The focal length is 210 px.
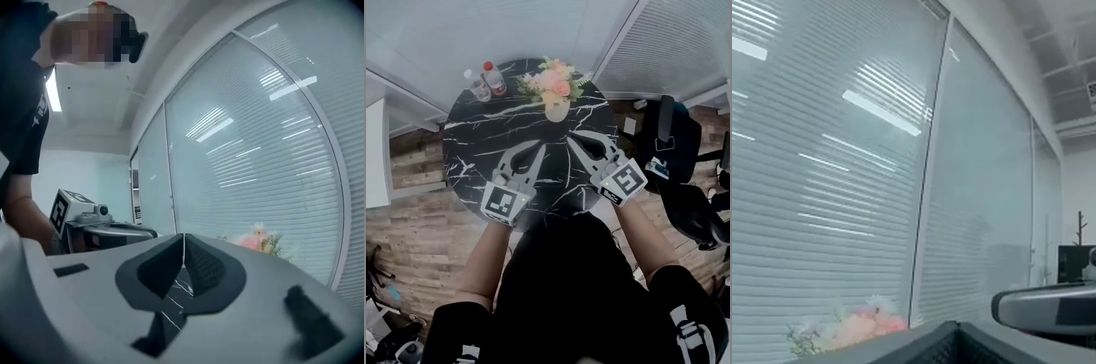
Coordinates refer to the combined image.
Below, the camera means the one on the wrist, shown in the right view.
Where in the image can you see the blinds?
(759, 142)

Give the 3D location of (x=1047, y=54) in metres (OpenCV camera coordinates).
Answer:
(1.478, -1.590, 2.054)

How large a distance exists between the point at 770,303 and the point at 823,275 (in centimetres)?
14.7

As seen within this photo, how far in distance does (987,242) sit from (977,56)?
111.5 centimetres

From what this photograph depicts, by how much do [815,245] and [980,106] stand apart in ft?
3.40

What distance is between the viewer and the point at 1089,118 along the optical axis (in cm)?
184.8

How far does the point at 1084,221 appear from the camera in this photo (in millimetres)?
1920

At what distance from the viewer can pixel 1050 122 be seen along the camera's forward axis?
208.1 centimetres

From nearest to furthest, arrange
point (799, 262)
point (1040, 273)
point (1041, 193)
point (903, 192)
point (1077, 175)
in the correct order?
point (799, 262), point (903, 192), point (1040, 273), point (1041, 193), point (1077, 175)

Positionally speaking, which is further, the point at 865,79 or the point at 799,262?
the point at 865,79

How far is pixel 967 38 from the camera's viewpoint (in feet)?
3.84

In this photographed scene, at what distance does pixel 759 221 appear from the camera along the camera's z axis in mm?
446

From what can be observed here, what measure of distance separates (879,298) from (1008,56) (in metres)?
1.90

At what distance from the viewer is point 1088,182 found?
6.600 ft

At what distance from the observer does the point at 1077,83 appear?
2.15 metres

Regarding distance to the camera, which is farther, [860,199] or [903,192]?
[903,192]

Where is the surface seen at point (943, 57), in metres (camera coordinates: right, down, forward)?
(0.123, -0.592, 0.953)

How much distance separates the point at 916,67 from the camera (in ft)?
2.75
